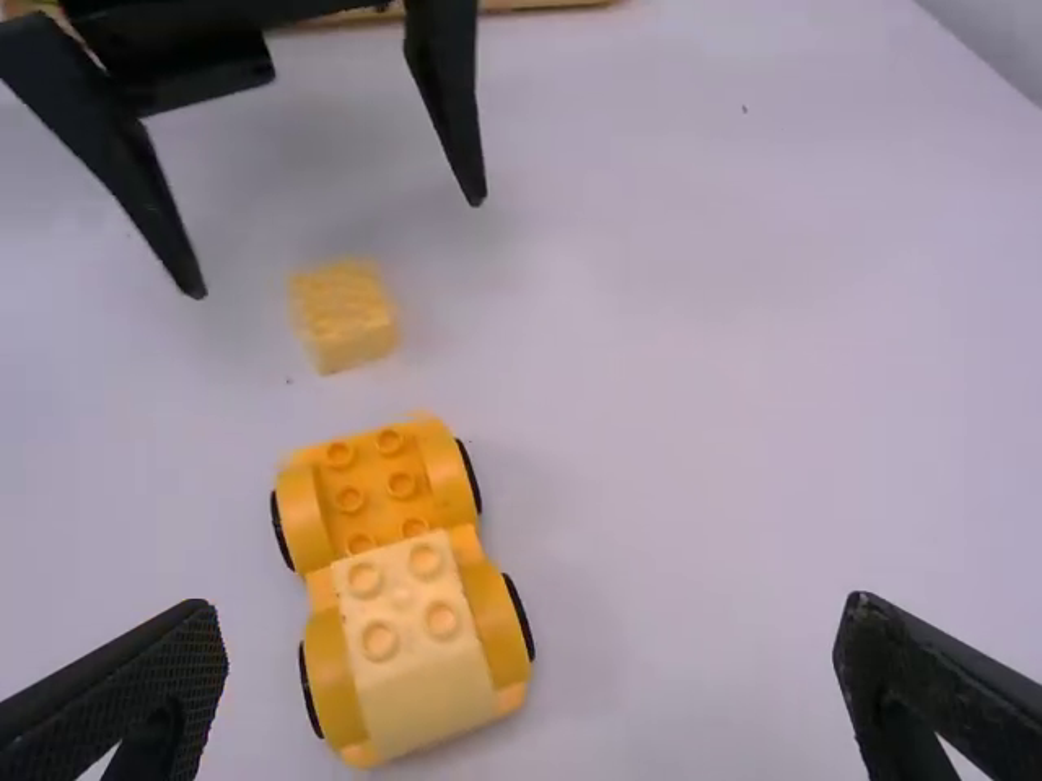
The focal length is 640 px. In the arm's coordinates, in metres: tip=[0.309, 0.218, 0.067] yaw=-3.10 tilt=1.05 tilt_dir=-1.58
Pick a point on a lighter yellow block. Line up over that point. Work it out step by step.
Lighter yellow block: pixel (414, 646)
Where the gripper would land: (505, 719)
Gap right in the picture ≈ -0.023 m
Gap up in the picture ≈ 0.013 m
Picture right, in the arm's axes = (cos(yaw), sin(yaw)) = (cos(-3.10), sin(-3.10)) = (-0.999, -0.042)
Picture up, in the arm's axes = (-sin(yaw), cos(yaw)) = (0.042, -0.999)
Move = gap right * picture right + gap up * picture up = -0.023 * (-0.999, -0.042) + 0.013 * (0.042, -0.999) = (0.024, -0.012) m
Goal = tip + move = (0.309, 0.218) + (0.024, -0.012) = (0.333, 0.206) m
Distance to move = sqrt(0.024^2 + (-0.012)^2) = 0.027 m
Lined up to begin with (within 0.02 m)? 0.027 >= 0.02, so no
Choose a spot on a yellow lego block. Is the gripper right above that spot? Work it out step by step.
Yellow lego block: pixel (345, 321)
Where the gripper would land: (505, 719)
Gap right in the picture ≈ -0.059 m
Gap up in the picture ≈ 0.129 m
Picture right, in the arm's axes = (cos(yaw), sin(yaw)) = (cos(-3.10), sin(-3.10)) = (-0.999, -0.042)
Picture up, in the arm's axes = (-sin(yaw), cos(yaw)) = (0.042, -0.999)
Move = gap right * picture right + gap up * picture up = -0.059 * (-0.999, -0.042) + 0.129 * (0.042, -0.999) = (0.064, -0.126) m
Goal = tip + move = (0.309, 0.218) + (0.064, -0.126) = (0.373, 0.092) m
Distance to move = sqrt(0.064^2 + (-0.126)^2) = 0.141 m
Lined up (within 0.02 m)? 0.141 >= 0.02, so no
